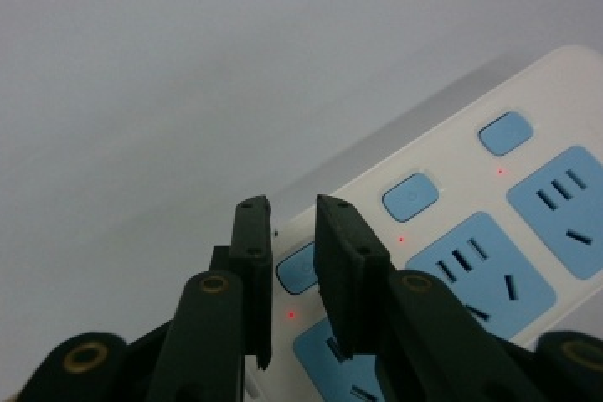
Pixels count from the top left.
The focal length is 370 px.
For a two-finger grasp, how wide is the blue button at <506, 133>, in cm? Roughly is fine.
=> 1 centimetre
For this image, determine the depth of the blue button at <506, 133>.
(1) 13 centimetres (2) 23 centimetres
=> 1
